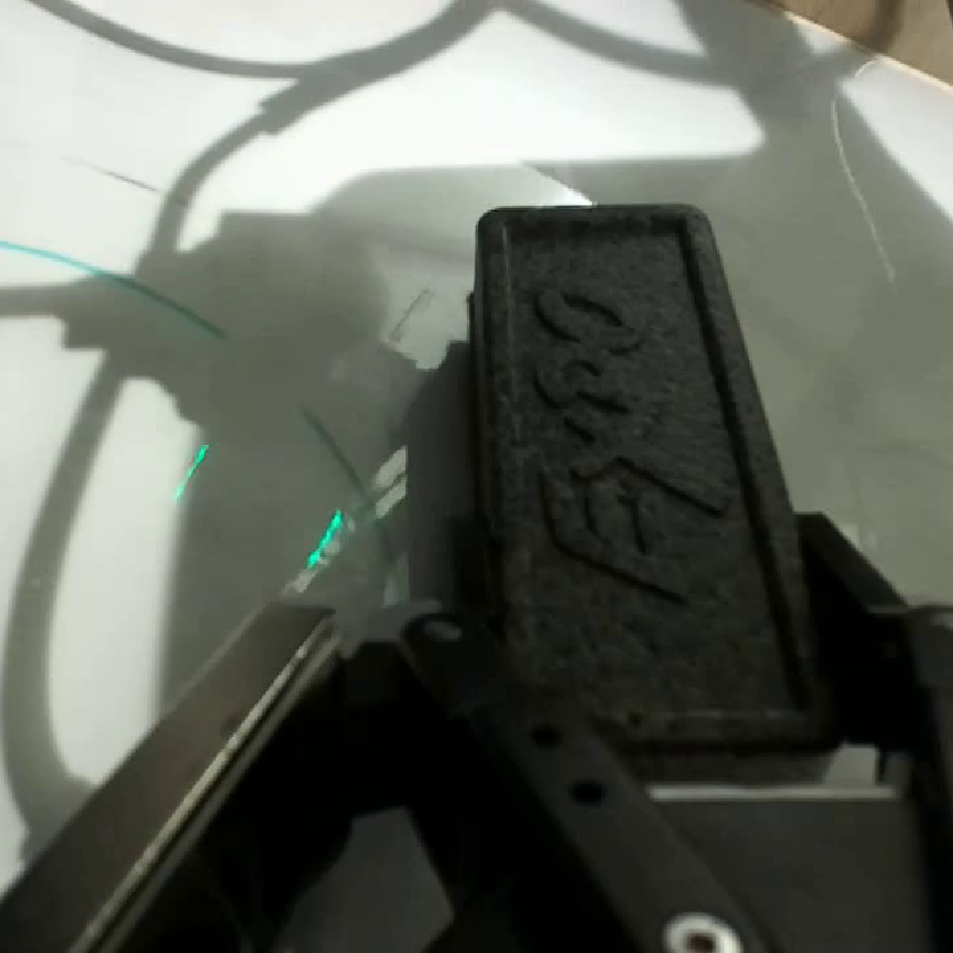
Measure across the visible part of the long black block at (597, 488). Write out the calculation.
Real size ≈ 5.1 cm
Opposite edges: (482, 510), (777, 455)
Size in the image = √((777 − 482)² + (510 − 455)²) = 300 px
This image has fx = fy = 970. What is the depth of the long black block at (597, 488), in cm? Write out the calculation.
Distance = focal length × real size / size in the image = 970 × 5.1 / 300 = 16.5 cm
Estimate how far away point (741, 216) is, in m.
0.326
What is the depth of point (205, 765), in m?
0.096
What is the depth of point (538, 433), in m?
0.164
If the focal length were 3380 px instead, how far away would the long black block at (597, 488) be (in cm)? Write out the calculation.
Distance = focal length × real size / size in the image = 3380 × 5.1 / 300 = 57.5 cm
